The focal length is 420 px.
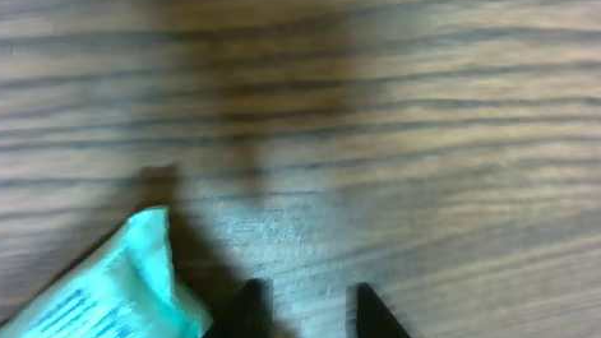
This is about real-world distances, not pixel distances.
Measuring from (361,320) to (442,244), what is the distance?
0.058 m

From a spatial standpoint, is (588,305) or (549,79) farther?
(588,305)

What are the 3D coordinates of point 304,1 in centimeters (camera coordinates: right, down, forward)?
(0.1, -3.8, 9.3)

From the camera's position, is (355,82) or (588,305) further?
(588,305)

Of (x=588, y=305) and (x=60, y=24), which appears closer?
(x=60, y=24)

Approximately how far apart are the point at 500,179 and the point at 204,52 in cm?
8.8

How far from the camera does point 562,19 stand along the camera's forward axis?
10.0cm

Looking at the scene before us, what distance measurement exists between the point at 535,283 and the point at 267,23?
118mm

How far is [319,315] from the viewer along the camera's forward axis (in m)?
0.131

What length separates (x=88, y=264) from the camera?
10.9 centimetres

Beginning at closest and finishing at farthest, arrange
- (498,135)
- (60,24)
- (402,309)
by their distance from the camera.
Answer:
(60,24), (498,135), (402,309)

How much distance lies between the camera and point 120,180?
0.107 meters

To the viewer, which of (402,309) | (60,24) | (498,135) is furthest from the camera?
(402,309)

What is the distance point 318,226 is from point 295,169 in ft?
0.063

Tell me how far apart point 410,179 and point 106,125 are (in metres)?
0.080

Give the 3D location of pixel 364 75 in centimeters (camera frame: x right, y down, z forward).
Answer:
(1.6, -2.3, 10.1)

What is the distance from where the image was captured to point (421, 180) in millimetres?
115

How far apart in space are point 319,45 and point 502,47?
4.7 centimetres

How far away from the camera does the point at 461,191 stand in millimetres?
118

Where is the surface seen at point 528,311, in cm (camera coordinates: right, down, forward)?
(7.8, 4.8, 14.0)

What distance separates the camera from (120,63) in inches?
3.74

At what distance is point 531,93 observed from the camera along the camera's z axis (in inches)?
4.22

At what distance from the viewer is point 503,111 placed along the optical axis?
0.109 meters
